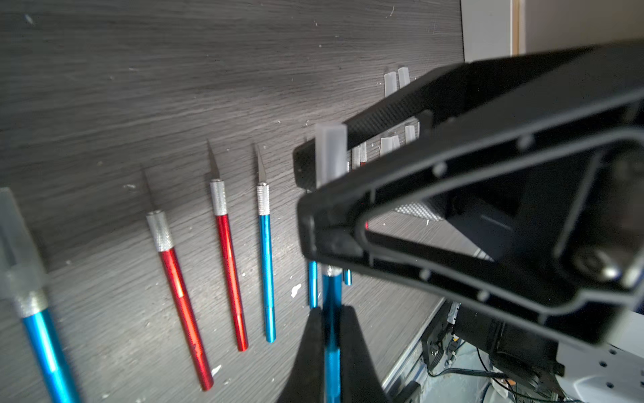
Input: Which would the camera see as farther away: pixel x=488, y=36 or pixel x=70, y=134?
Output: pixel x=488, y=36
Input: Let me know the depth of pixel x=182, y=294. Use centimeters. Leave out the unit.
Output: 12.9
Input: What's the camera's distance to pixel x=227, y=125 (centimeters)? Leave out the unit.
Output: 14.1
